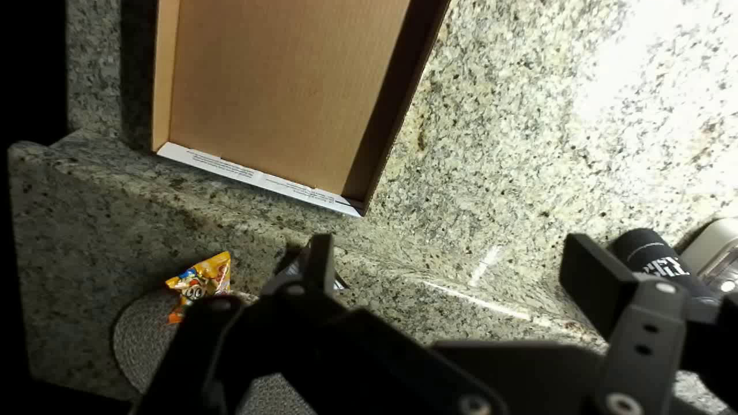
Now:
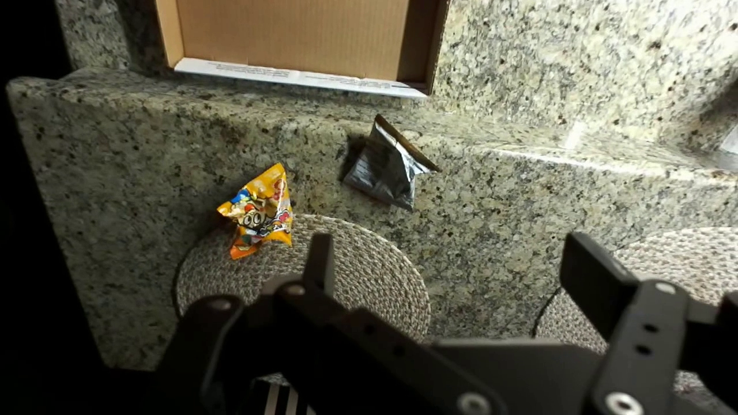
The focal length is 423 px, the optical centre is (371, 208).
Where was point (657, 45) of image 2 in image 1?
[546, 214]
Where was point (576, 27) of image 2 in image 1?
[487, 189]
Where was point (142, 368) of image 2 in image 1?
[66, 385]
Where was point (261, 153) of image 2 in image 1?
[213, 241]
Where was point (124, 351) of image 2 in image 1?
[52, 368]
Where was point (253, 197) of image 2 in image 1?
[199, 275]
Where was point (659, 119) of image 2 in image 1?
[543, 265]
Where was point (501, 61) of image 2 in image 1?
[426, 199]
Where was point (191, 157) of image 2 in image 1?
[154, 232]
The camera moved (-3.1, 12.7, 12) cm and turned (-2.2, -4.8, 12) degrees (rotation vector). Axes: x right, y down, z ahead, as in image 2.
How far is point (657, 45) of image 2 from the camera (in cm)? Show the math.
Same point in image 1: (546, 214)
Lens distortion: small
Corrected for the turn = (546, 214) rotated by (2.2, 4.8, -12) degrees = (585, 156)
Shift in y = 156 - 45 = 111 px
Pixels from centre = 156 - 208 = -52 px
Depth = (focal length * move down - pixels from centre * move ahead) / shift = (423 * 12.7 - (-52) * 12) / 111 = (5372.1 - (-624)) / 111 = 5996.1 / 111 = 54.0 cm
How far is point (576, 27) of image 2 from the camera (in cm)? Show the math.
Same point in image 1: (487, 189)
Lens distortion: small
Corrected for the turn = (487, 189) rotated by (2.2, 4.8, -12) degrees = (518, 144)
Shift in y = 144 - 27 = 117 px
Pixels from centre = 144 - 208 = -64 px
Depth = (focal length * move down - pixels from centre * move ahead) / shift = (423 * 12.7 - (-64) * 12) / 117 = (5372.1 - (-768)) / 117 = 6140.1 / 117 = 52.5 cm
